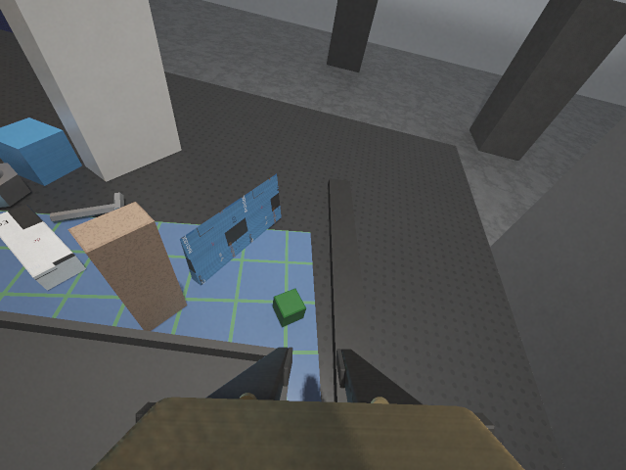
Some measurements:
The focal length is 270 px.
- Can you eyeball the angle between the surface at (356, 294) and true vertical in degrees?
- 90°
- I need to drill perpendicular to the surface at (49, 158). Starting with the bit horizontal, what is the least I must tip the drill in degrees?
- 0°
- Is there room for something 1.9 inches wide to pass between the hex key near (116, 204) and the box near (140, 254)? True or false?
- true
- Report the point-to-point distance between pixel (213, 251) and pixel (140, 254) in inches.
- 3.0 inches
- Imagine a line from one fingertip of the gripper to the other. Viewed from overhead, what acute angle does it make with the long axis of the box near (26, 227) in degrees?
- 35°
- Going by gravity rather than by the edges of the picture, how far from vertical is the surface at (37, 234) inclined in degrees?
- 90°
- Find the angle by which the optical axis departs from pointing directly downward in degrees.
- 43°
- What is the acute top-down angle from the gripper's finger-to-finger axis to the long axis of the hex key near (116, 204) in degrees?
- 27°
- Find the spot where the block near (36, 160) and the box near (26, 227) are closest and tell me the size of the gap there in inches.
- 2.1 inches
